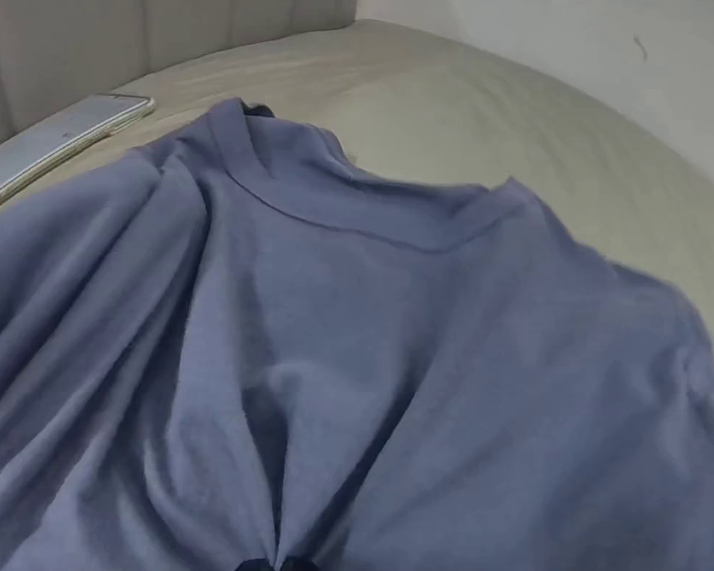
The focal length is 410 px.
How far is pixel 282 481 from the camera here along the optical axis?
12.6 cm

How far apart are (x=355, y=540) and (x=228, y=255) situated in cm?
14.0

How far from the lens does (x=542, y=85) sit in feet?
2.140

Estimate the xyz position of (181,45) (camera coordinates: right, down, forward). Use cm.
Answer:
(-17.5, -28.3, 40.0)

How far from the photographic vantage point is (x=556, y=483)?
0.148m

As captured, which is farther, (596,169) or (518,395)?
(596,169)

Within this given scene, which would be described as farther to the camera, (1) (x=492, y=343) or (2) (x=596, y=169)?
(2) (x=596, y=169)

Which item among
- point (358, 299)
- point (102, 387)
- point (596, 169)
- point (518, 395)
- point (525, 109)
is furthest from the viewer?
point (525, 109)

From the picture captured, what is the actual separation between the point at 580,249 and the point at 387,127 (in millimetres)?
164

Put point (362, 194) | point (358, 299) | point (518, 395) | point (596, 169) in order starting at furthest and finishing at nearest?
point (596, 169) > point (362, 194) > point (358, 299) > point (518, 395)

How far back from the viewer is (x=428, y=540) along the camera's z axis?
0.123 m

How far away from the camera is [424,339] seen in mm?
186

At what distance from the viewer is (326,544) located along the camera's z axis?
118mm

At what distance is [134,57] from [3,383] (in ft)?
1.192

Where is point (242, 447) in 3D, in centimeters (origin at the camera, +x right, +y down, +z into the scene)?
(-3.8, 5.4, 12.8)

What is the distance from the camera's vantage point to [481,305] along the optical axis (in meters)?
0.208

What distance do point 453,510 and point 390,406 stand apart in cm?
4.6

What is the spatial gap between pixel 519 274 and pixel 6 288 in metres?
0.258

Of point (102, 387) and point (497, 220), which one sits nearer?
point (102, 387)

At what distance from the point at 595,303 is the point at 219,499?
0.761 feet

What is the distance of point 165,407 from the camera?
0.457 ft

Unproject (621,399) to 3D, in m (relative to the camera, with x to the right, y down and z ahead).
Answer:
(0.137, 0.047, 0.182)

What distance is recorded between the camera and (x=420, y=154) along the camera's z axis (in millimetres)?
285
